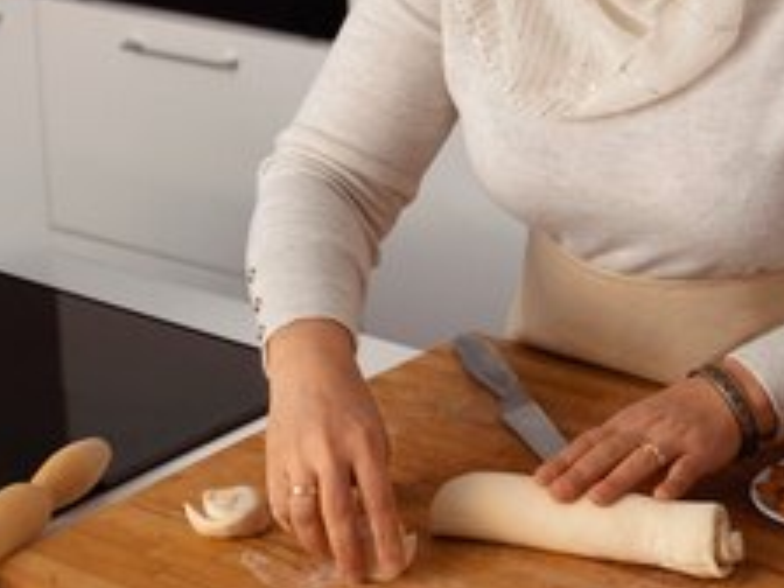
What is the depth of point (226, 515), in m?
1.509
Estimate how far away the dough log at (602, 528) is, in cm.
143.8
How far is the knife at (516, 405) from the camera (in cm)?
165.7
